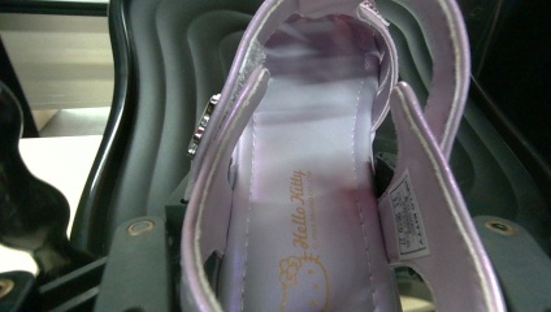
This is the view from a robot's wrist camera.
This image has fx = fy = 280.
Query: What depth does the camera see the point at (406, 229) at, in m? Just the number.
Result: 0.071
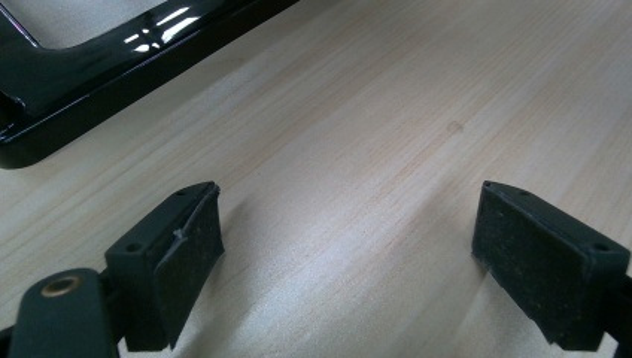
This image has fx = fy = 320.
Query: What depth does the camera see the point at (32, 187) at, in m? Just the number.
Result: 0.111
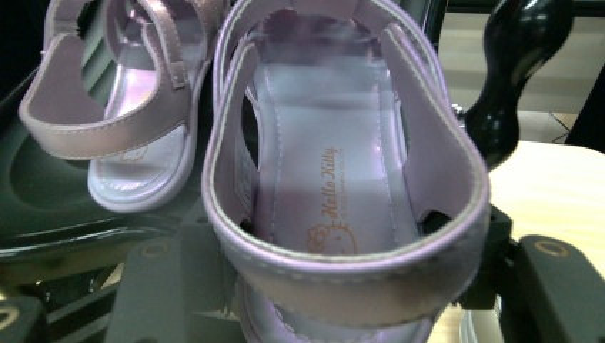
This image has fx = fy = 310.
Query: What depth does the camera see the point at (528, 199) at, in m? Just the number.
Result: 0.315
